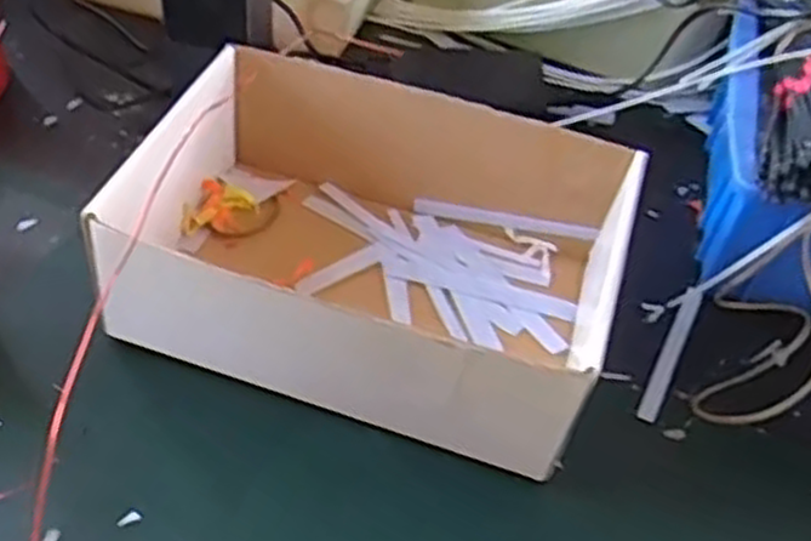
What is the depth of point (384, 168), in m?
0.426
